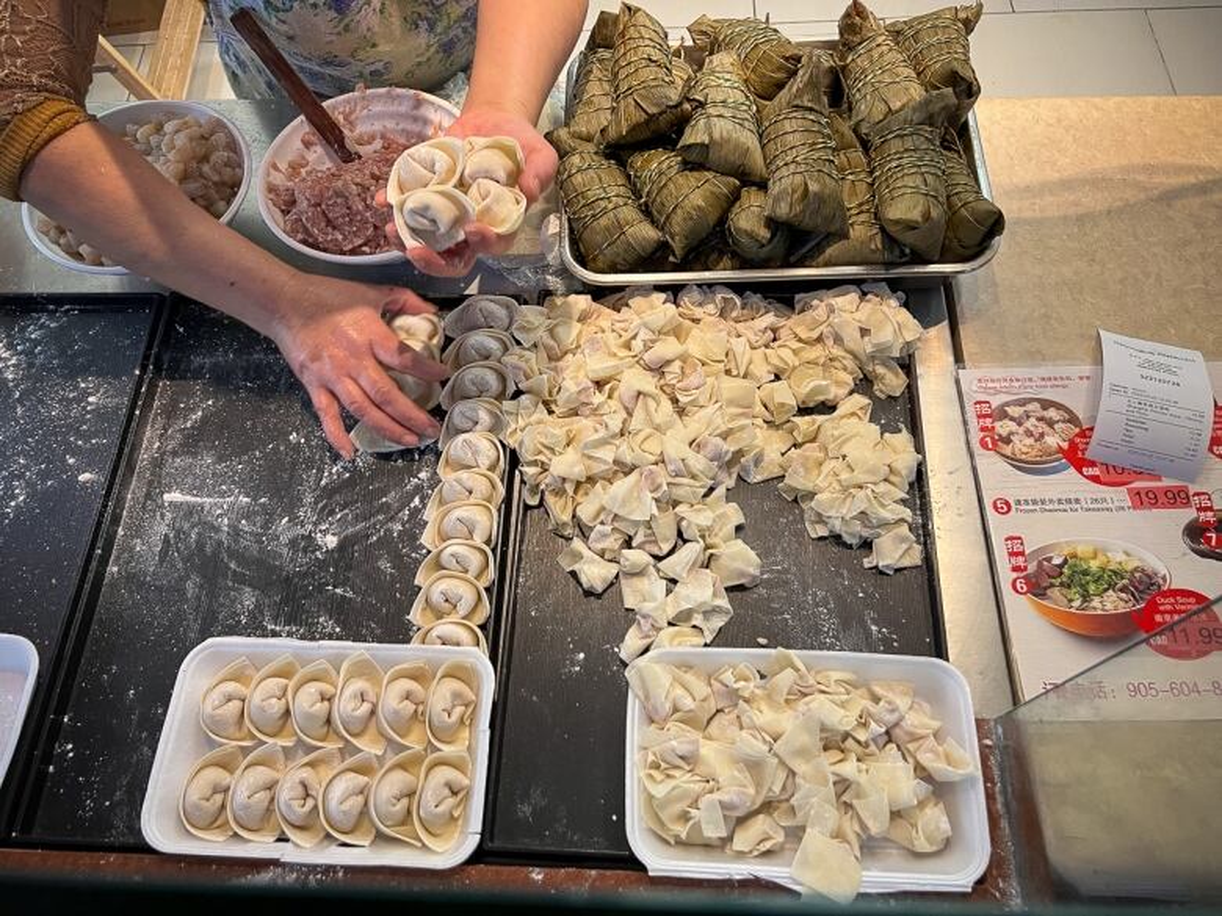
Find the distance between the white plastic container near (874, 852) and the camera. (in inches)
26.4
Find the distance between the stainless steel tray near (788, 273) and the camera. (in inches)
32.4
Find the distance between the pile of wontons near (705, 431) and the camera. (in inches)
31.4
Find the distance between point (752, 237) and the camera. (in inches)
32.1
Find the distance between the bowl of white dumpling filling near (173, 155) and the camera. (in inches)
33.3
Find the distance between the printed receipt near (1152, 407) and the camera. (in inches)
31.2
